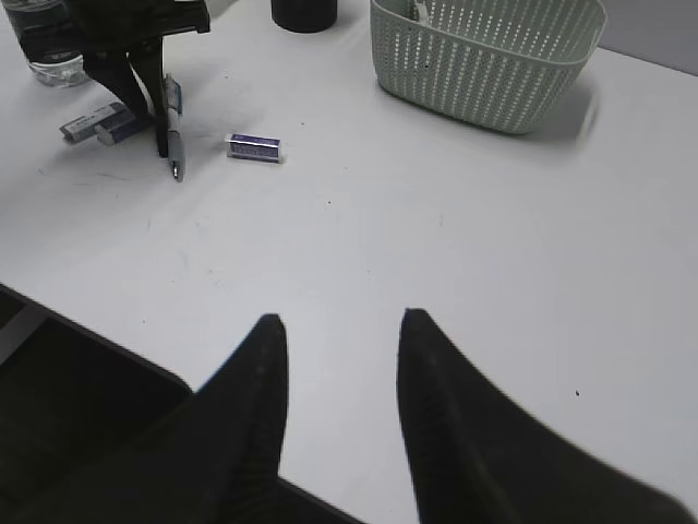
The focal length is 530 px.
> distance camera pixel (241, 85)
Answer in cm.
53.6
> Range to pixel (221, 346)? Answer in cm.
35.8
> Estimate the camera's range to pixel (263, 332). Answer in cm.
10.5
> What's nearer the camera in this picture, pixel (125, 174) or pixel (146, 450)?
pixel (146, 450)
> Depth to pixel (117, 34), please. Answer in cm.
38.8
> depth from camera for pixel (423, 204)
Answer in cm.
44.7
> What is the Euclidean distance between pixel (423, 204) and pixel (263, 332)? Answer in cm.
35.5
